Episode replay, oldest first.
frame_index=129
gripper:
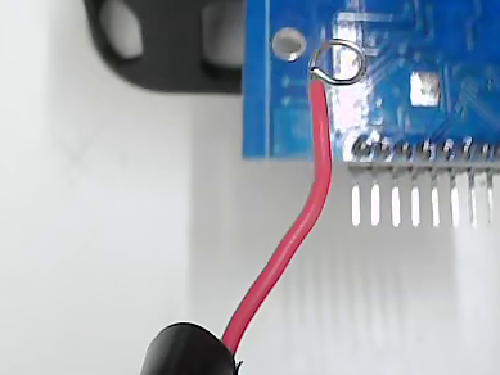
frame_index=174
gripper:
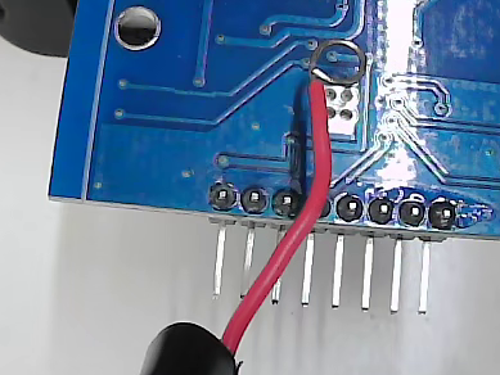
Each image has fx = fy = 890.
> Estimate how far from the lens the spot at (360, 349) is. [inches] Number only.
8.4
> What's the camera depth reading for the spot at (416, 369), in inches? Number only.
8.3
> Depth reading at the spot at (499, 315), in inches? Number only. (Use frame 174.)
8.4
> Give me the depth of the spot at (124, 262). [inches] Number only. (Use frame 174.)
8.6
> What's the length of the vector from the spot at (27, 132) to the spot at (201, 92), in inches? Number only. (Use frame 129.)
2.5
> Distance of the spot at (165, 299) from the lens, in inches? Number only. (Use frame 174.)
8.5
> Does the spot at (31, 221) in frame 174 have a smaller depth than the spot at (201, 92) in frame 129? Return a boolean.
True
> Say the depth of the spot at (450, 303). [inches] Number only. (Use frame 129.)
11.0
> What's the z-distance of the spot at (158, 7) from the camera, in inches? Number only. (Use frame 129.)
10.0
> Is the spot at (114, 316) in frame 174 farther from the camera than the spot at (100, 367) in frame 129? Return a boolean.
False
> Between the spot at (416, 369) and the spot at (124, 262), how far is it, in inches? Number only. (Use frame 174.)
3.0
